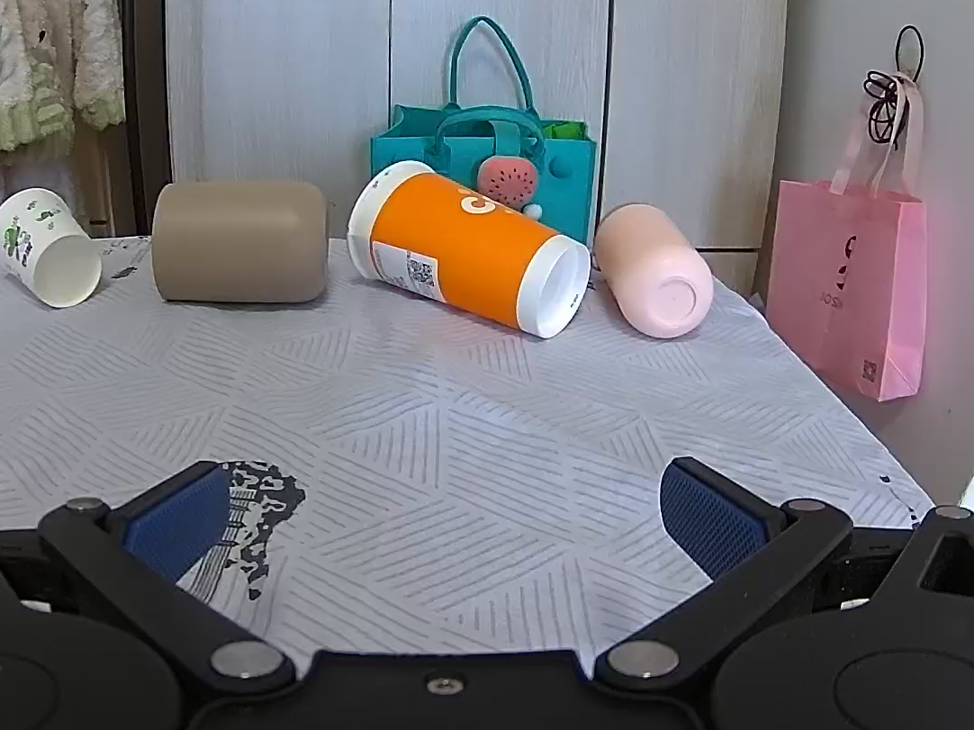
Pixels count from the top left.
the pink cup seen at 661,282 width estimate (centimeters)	6
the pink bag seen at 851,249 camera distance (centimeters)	83
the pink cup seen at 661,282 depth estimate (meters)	0.38
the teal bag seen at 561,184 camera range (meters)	0.88
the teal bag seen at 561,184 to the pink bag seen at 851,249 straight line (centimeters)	43
